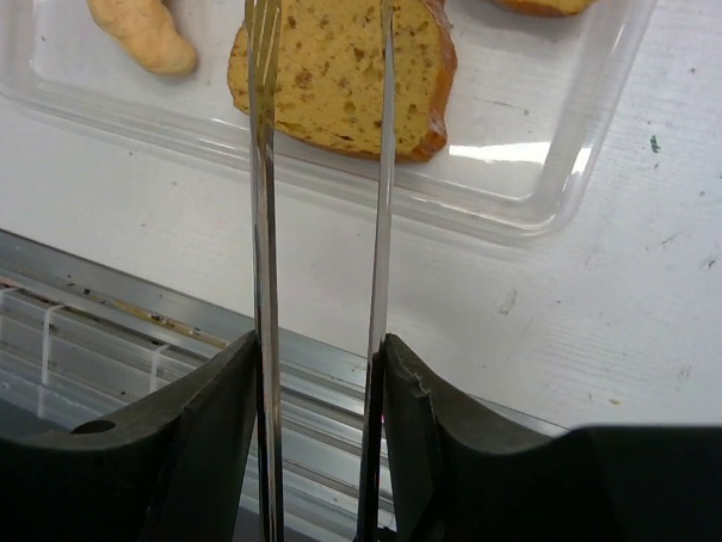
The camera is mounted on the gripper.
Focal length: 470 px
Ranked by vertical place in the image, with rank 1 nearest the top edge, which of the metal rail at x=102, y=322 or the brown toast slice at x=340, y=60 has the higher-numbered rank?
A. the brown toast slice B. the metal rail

B

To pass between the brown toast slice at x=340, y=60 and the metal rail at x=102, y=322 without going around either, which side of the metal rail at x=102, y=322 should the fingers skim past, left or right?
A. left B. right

B

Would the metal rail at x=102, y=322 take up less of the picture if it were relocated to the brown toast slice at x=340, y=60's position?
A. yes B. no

B

